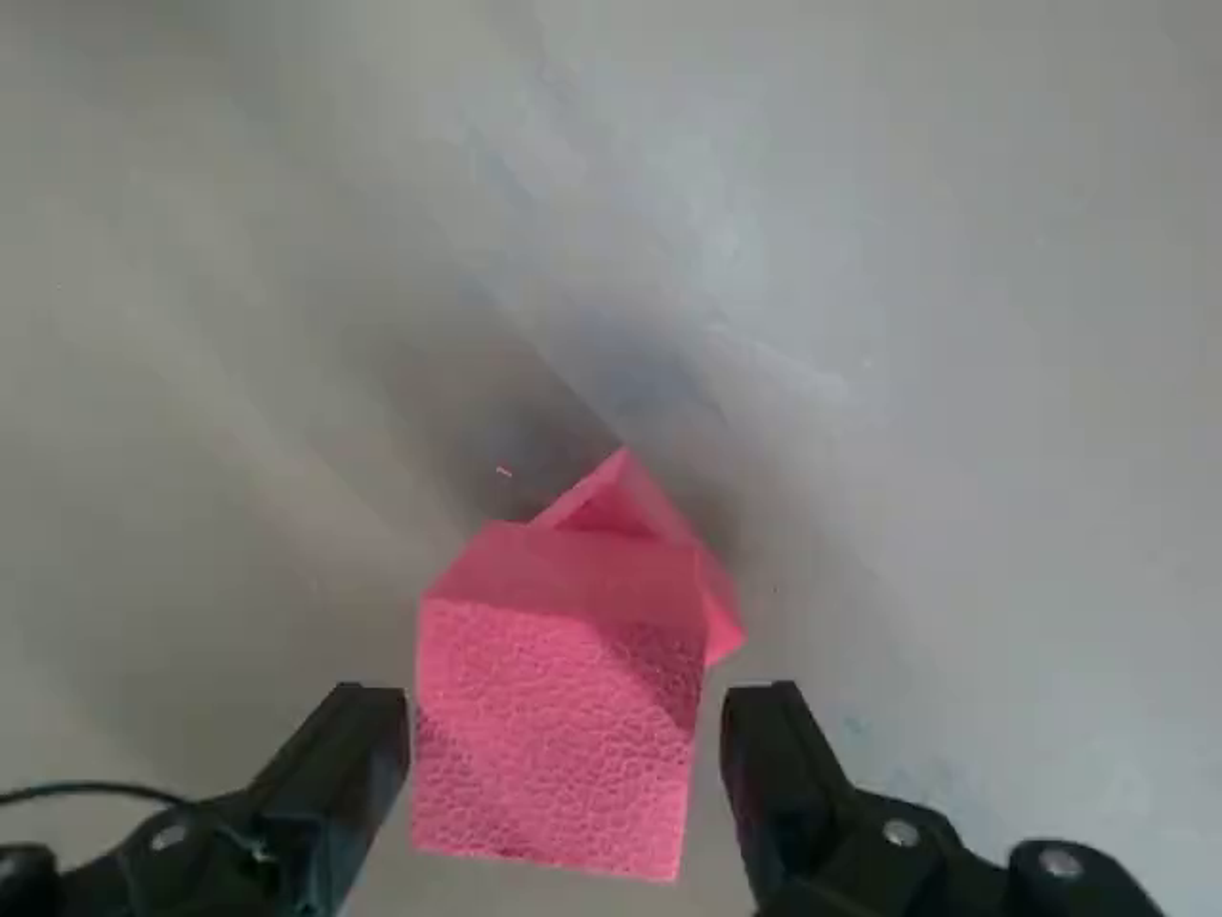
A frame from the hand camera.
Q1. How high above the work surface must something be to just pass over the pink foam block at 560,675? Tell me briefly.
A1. Its top is 12.6 cm up.

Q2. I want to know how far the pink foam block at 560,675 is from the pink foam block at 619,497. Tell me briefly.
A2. Straight line: 7.6 cm.

